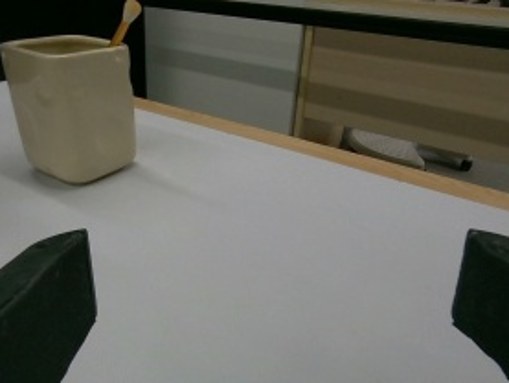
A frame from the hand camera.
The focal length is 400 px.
1. Estimate the cup at pixel column 67, row 72's real width, not how big it looks in the image. No need to be exact.
98 mm
